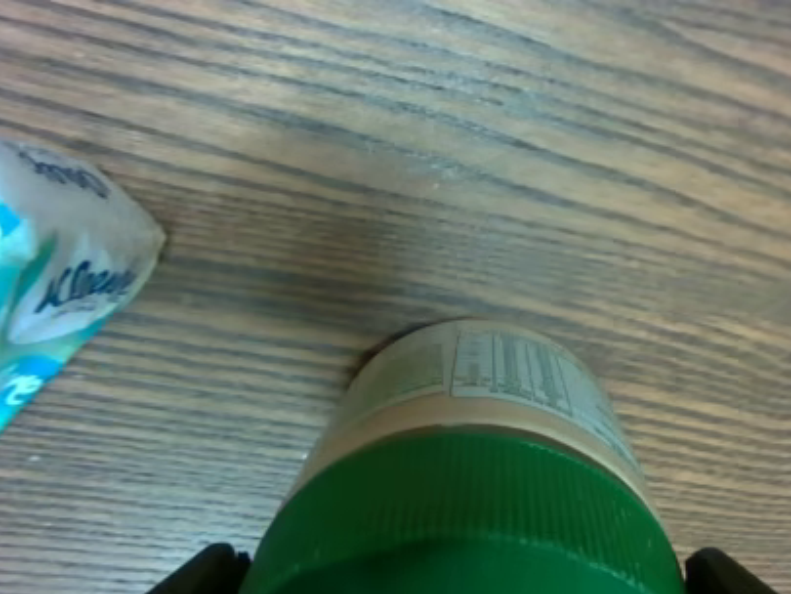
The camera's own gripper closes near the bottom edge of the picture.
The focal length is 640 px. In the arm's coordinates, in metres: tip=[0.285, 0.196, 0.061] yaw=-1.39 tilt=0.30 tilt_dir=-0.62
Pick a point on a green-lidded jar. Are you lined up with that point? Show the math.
Green-lidded jar: pixel (463, 579)
Going straight down, the gripper lands at: (481, 580)
Offset right in the image ≈ -0.007 m
Offset up in the image ≈ 0.014 m
Image right, in the arm's axes = (cos(yaw), sin(yaw)) = (cos(-1.39), sin(-1.39)) = (0.180, -0.984)
Image up, in the arm's axes = (-sin(yaw), cos(yaw)) = (0.984, 0.180)
Move = offset right * image right + offset up * image up = -0.007 * (0.180, -0.984) + 0.014 * (0.984, 0.180) = (0.013, 0.009) m
Target = tip + move = (0.285, 0.196) + (0.013, 0.009) = (0.298, 0.205) m
Distance to move = sqrt(0.013^2 + 0.009^2) = 0.016 m
Lined up (within 0.02 m)? 0.016 < 0.02, so yes
